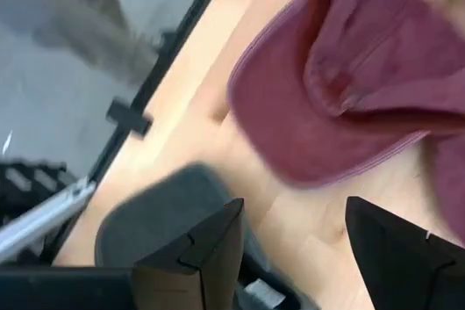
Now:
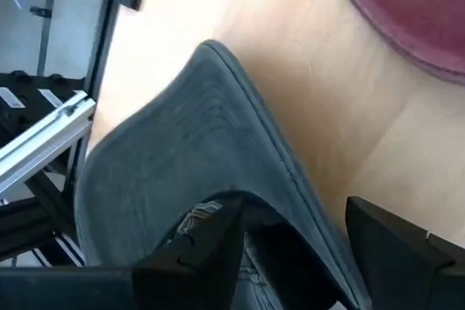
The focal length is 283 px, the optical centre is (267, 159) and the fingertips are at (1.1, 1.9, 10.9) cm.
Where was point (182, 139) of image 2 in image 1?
[173, 207]
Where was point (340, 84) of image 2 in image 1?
[253, 182]
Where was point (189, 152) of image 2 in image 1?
[177, 214]
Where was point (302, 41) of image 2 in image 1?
[237, 162]
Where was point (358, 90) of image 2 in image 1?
[260, 184]
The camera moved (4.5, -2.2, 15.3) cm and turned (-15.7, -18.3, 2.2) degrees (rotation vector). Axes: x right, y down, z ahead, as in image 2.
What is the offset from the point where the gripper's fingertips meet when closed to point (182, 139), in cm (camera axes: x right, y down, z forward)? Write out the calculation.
Match in image 1: (173, 207)
Lens distortion: small
Corrected for the turn = (173, 207) rotated by (15.7, 18.3, -2.2) degrees = (268, 129)
Parallax in x = 268 - 182 = 86 px
Pixels from centre = 268 - 267 = 1 px
Depth = (focal length × move right - pixels from centre × move ahead) / parallax = (283 × 4.5 - 1 × 15.3) / 86 = (1273.5 - 15.3) / 86 = 1258.2 / 86 = 14.6 cm
Right of the camera = (x - centre x) × depth / focal length = (182 - 267) × 14.6 / 283 = -4.4 cm
Down from the camera = (y - centre y) × depth / focal length = (139 - 159) × 14.6 / 283 = -1.0 cm
From the fingertips = (right, down, depth) - fingertips = (-4.4, -1.0, 14.6) - (1.1, 1.9, 10.9) = (-5.5, -2.9, 3.7) cm
Would closing now pinch that exact spot? no
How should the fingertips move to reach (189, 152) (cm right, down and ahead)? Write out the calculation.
Match in image 1: (177, 214)
Lens distortion: small
Corrected for the turn = (177, 214) rotated by (15.7, 18.3, -2.2) degrees = (272, 136)
Parallax in x = 272 - 189 = 83 px
Pixels from centre = 272 - 267 = 5 px
Depth = (focal length × move right - pixels from centre × move ahead) / parallax = (283 × 4.5 - 5 × 15.3) / 83 = (1273.5 - 76.5) / 83 = 1197 / 83 = 14.4 cm
Right of the camera = (x - centre x) × depth / focal length = (189 - 267) × 14.4 / 283 = -4.0 cm
Down from the camera = (y - centre y) × depth / focal length = (152 - 159) × 14.4 / 283 = -0.4 cm
From the fingertips = (right, down, depth) - fingertips = (-4.0, -0.4, 14.4) - (1.1, 1.9, 10.9) = (-5.1, -2.3, 3.5) cm
Would closing now pinch that exact spot? no
